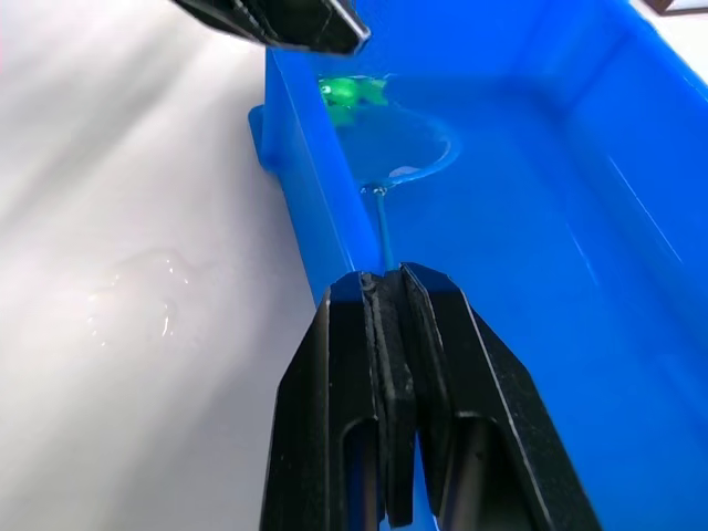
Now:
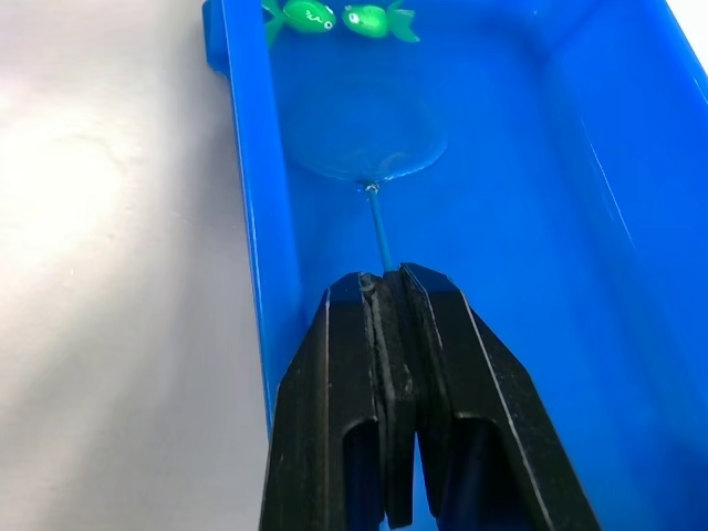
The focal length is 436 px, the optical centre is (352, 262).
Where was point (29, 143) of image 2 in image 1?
[110, 259]
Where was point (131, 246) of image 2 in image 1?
[219, 348]
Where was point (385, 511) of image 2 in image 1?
on the gripper
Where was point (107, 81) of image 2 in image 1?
[171, 190]
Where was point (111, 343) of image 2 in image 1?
[217, 450]
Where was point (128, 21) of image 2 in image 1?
[181, 131]
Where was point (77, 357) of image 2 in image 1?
[188, 469]
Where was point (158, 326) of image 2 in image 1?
[259, 426]
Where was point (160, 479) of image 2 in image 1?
out of view
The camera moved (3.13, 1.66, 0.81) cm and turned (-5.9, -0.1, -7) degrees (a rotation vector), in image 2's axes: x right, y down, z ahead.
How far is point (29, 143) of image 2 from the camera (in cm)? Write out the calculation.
In image 1: (110, 259)
Lens distortion: small
Without the rotation = (110, 259) rotated by (5.9, 0.1, 7) degrees = (114, 184)
Shift in x = 114 - 29 = 85 px
Pixels from centre = 114 - 352 = -238 px
Depth = (focal length · move right - pixels from centre · move ahead) / shift = (436 · 3.13 - (-238) · 0.81) / 85 = (1364.68 - (-192.78)) / 85 = 1557.46 / 85 = 18.3 cm
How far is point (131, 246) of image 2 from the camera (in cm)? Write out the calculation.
In image 1: (219, 348)
Lens distortion: small
Without the rotation = (219, 348) rotated by (5.9, 0.1, 7) degrees = (215, 286)
Shift in x = 215 - 131 = 84 px
Pixels from centre = 215 - 352 = -137 px
Depth = (focal length · move right - pixels from centre · move ahead) / shift = (436 · 3.13 - (-137) · 0.81) / 84 = (1364.68 - (-110.97)) / 84 = 1475.65 / 84 = 17.6 cm
